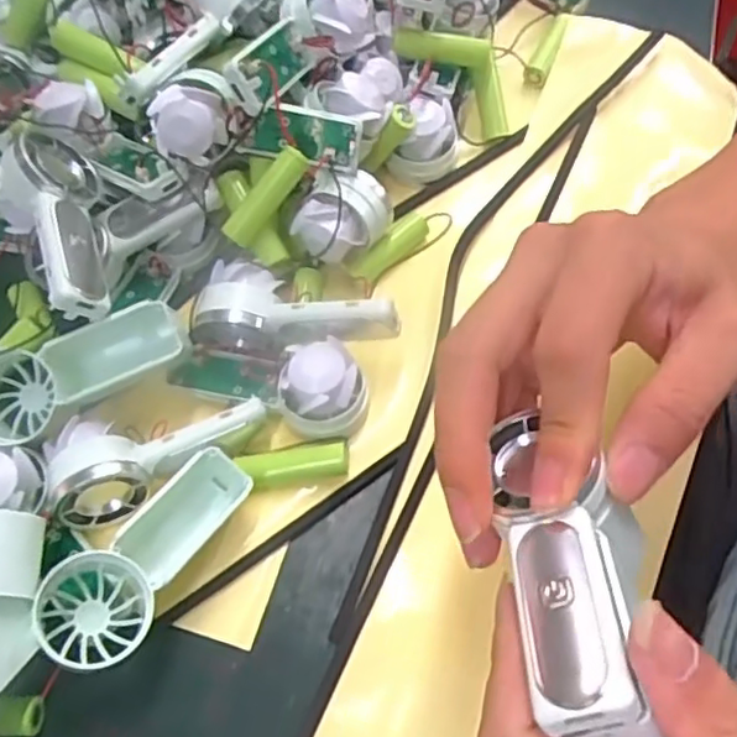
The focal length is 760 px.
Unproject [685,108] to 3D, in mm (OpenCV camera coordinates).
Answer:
(178, -146, 427)

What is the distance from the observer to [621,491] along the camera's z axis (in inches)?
8.76

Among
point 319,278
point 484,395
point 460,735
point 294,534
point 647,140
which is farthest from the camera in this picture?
point 647,140

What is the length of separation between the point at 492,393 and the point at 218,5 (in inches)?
9.52

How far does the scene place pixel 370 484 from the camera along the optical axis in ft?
1.108

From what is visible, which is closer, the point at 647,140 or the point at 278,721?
the point at 278,721

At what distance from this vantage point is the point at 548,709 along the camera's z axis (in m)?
0.180

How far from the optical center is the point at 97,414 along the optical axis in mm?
346

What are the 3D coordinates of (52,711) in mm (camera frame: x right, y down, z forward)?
(-123, 134, 297)

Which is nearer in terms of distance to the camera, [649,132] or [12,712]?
[12,712]

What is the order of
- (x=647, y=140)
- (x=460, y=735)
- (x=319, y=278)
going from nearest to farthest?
(x=460, y=735)
(x=319, y=278)
(x=647, y=140)

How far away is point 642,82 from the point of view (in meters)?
0.428

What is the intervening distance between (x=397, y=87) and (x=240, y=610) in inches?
10.21

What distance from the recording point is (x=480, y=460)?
21.8 cm

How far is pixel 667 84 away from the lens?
43.2 cm

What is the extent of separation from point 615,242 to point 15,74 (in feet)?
1.084

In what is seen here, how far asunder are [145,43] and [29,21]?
6.3 cm

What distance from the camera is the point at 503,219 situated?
0.393 metres

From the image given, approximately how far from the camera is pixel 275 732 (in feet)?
0.969

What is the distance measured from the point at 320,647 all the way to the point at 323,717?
0.026 metres

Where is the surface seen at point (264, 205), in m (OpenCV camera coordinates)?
(-0.047, -0.073, 0.344)

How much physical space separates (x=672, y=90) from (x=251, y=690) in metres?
0.381

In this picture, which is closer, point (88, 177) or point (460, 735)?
point (460, 735)
